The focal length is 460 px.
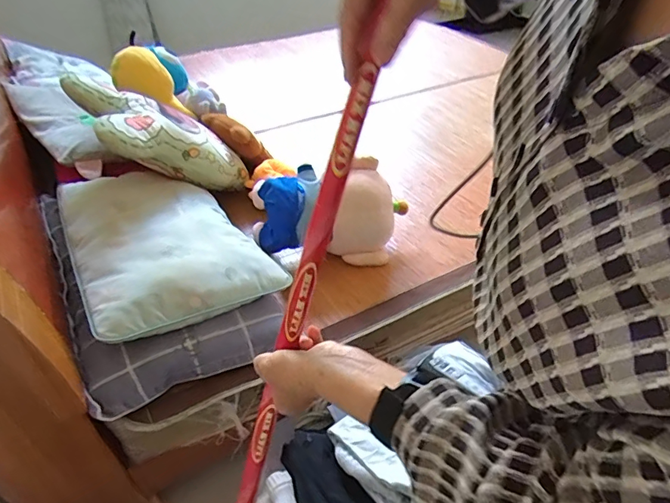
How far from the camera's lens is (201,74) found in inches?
79.87

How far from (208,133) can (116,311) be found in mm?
584

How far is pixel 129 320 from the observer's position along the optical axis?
2.417 feet

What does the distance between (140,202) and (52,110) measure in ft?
1.56

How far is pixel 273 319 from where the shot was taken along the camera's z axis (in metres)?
0.85

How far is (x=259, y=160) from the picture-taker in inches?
50.22

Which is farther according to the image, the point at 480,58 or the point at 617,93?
the point at 480,58

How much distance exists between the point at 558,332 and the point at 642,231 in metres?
0.06

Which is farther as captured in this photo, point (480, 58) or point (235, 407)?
point (480, 58)

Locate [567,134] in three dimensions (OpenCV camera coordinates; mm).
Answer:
(100, -50, 199)

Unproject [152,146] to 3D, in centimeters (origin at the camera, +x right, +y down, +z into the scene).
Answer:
(-38.2, -22.1, 97.0)

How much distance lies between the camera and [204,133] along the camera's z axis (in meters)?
1.14

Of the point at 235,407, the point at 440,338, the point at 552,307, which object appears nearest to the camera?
the point at 552,307

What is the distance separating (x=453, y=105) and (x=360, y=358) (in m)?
1.48

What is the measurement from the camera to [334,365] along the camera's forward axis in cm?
38.6

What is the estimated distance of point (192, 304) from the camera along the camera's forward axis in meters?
0.78

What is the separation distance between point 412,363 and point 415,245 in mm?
362

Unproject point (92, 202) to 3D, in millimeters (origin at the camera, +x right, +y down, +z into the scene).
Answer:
(-522, -104, 994)

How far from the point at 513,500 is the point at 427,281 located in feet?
2.46

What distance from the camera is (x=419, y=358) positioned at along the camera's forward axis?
0.87 metres

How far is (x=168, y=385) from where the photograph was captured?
0.76 meters

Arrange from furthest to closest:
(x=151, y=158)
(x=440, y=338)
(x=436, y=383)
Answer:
(x=440, y=338) → (x=151, y=158) → (x=436, y=383)

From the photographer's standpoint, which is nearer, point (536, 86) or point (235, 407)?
point (536, 86)
